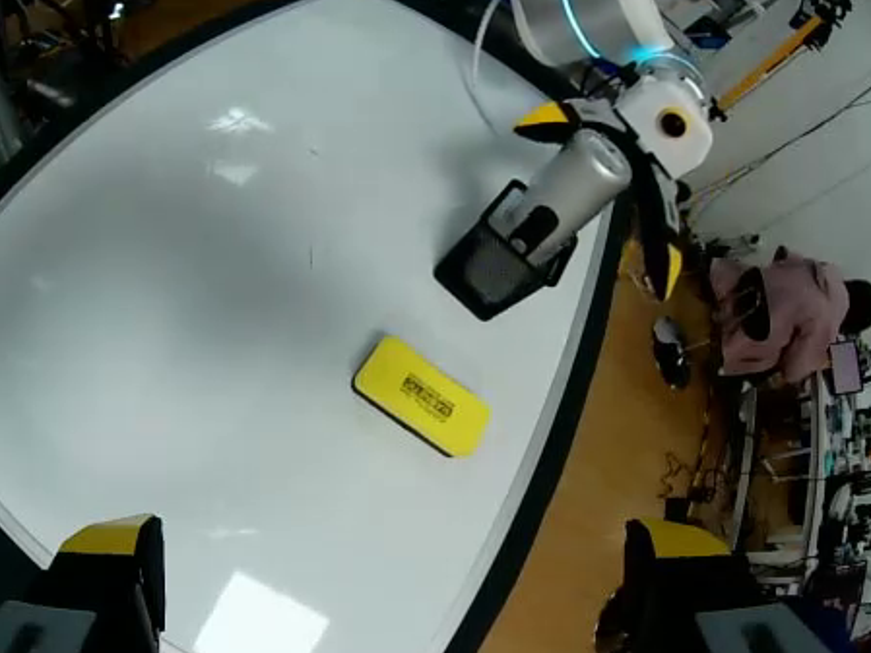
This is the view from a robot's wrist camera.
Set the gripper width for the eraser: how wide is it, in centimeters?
5.4
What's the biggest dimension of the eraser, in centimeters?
11.4
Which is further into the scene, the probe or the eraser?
eraser
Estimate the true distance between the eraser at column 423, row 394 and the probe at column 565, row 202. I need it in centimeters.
17.9
